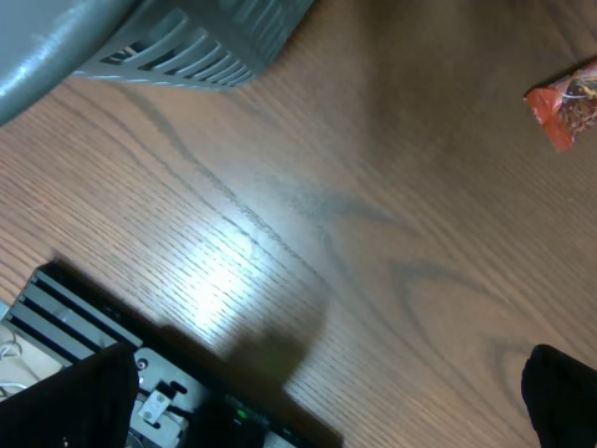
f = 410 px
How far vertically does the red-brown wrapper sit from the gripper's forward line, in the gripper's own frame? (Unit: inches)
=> Up: 0.8 inches
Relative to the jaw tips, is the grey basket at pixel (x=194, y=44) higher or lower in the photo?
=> Higher
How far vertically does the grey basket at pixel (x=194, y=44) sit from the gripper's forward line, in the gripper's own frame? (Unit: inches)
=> Up: 2.6 inches
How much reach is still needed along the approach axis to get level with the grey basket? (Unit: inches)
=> Roughly 3.4 inches
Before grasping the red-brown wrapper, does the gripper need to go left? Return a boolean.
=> False
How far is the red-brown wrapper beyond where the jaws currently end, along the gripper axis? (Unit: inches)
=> Roughly 9.6 inches
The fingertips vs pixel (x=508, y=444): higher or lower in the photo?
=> Higher
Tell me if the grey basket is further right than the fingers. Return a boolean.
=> False
